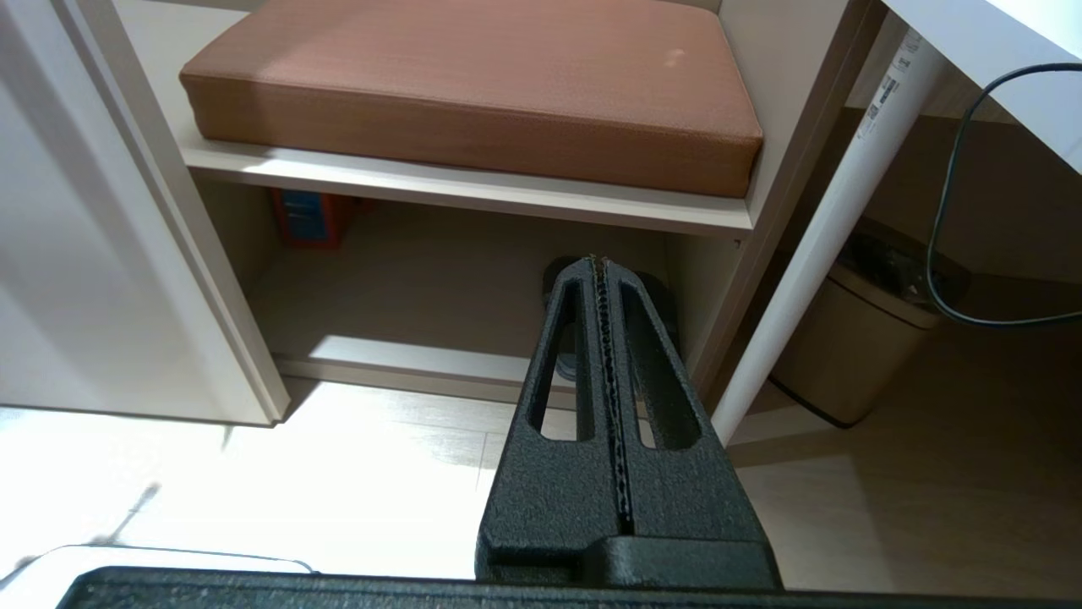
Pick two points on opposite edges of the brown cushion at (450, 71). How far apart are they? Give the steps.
Physical size ≈ 67.8 cm
Endpoints: (208, 44), (753, 105)
Size in the image = √((753 - 208)² + (105 - 44)²) = 548 px
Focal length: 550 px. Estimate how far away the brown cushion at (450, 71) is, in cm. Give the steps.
Distance from the camera = focal length · physical size / size in the image = 550 · 67.8 / 548 = 68.0 cm
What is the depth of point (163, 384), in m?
0.821
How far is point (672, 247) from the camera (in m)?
1.085
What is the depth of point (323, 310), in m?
0.996
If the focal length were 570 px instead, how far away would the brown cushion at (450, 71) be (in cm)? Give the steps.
Distance from the camera = focal length · physical size / size in the image = 570 · 67.8 / 548 = 70.5 cm
